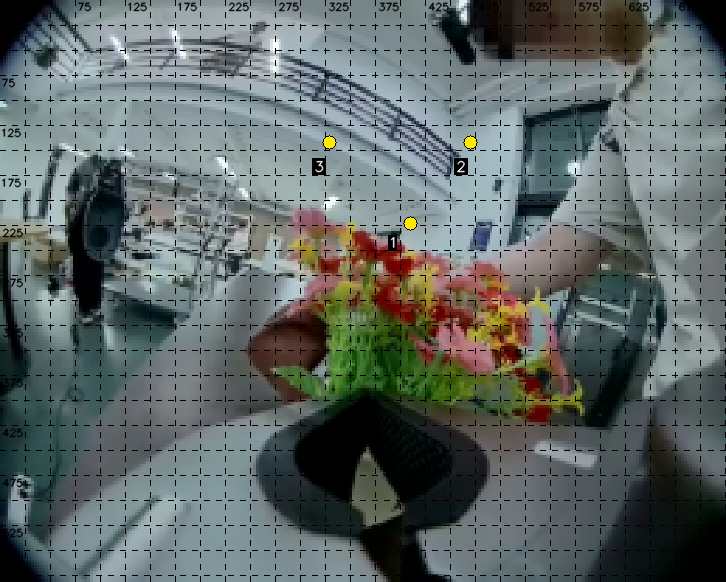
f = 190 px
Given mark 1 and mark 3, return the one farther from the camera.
mark 1

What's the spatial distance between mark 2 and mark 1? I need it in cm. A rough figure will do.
212

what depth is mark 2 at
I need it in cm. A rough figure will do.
286

